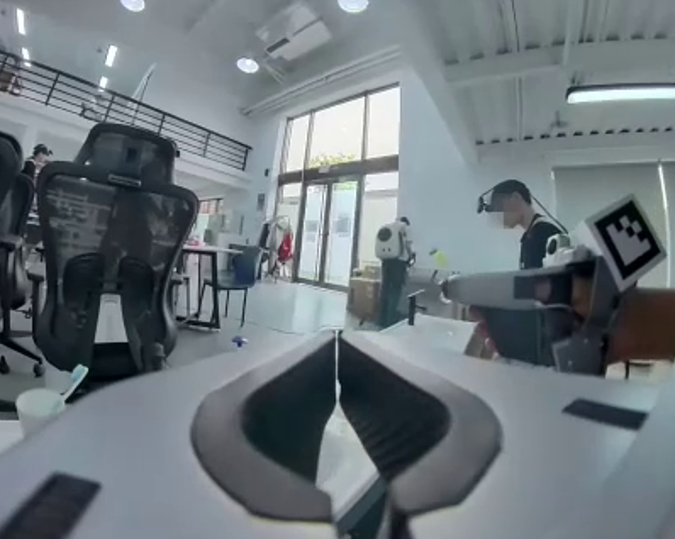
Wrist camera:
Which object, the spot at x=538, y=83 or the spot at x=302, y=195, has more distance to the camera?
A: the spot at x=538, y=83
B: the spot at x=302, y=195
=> B
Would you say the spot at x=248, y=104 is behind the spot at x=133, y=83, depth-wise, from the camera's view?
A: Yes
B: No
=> A
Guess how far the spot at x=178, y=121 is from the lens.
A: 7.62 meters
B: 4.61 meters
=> B
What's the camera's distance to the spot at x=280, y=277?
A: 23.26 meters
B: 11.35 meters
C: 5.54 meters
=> C
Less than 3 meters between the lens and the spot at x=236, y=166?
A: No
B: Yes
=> A
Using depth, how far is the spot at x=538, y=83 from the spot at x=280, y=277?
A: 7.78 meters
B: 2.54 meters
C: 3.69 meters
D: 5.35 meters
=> D
